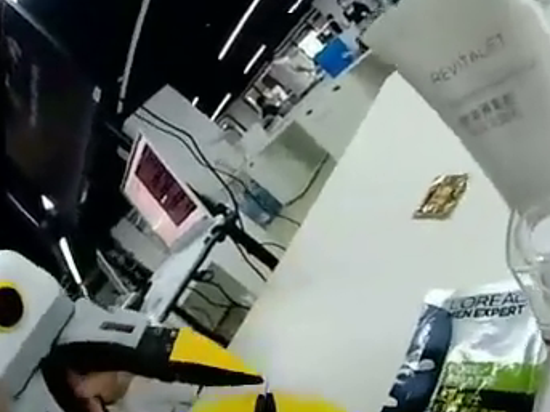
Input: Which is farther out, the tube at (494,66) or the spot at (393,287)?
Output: spot at (393,287)
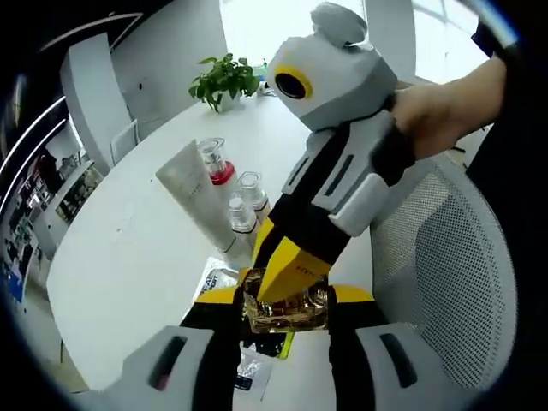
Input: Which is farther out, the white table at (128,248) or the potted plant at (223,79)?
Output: potted plant
